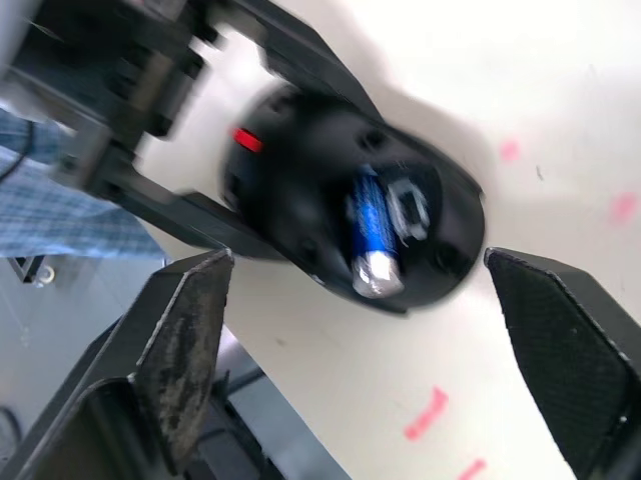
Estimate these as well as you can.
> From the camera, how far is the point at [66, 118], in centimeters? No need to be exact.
Depth: 12 cm.
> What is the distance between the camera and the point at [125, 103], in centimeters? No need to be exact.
About 12 cm.
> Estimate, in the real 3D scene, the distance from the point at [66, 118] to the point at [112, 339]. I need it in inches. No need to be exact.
Roughly 4 in.
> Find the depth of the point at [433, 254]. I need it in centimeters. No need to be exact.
12 cm or so.
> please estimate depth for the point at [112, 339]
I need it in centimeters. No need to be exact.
It's roughly 6 cm from the lens.
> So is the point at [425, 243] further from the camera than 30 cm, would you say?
No
